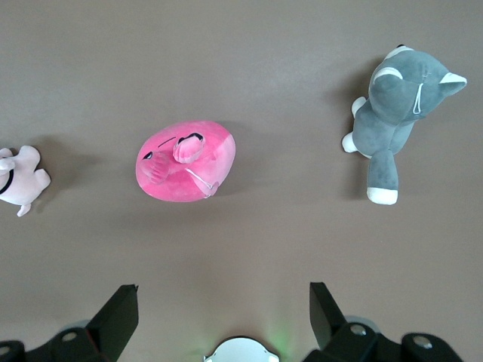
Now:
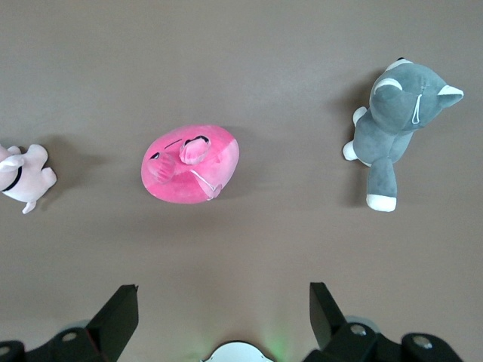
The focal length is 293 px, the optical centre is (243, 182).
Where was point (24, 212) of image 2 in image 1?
[19, 215]
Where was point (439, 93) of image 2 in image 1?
[441, 81]
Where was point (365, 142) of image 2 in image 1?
[365, 133]
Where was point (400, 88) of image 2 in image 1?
[400, 77]
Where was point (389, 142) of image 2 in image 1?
[390, 133]
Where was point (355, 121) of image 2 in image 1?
[354, 112]
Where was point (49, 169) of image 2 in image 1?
[42, 170]
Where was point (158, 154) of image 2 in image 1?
[151, 153]
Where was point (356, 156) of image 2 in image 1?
[356, 148]
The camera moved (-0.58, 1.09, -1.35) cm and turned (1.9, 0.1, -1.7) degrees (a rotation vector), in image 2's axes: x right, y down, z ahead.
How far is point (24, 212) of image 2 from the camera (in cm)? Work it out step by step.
Match in image 1: (19, 215)
Lens distortion: small
With the camera's turn undone = (19, 215) rotated by (-1.9, -0.1, 1.7) degrees = (16, 218)
Shift in x = 16 − 24 = -8 px, too small to triangulate
Depth ≈ 63.3 cm
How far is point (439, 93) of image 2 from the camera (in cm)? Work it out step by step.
Match in image 1: (441, 81)
Lens distortion: small
With the camera's turn undone = (441, 81) rotated by (-1.9, -0.1, 1.7) degrees = (441, 98)
Shift in y = 98 − 93 = 5 px, too small to triangulate
Depth ≈ 45.7 cm
